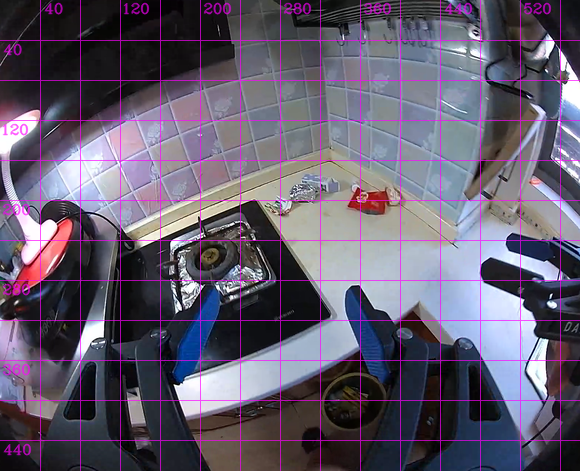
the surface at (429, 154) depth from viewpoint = 42.9 cm.
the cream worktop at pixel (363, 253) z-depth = 48.8 cm.
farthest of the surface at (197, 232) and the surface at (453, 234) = The surface at (197, 232).
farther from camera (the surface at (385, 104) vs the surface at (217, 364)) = The surface at (385, 104).
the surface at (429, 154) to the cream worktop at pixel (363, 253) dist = 28.3 cm.
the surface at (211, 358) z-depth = 35.4 cm.
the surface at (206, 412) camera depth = 28.3 cm.
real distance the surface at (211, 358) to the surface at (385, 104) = 68.7 cm.
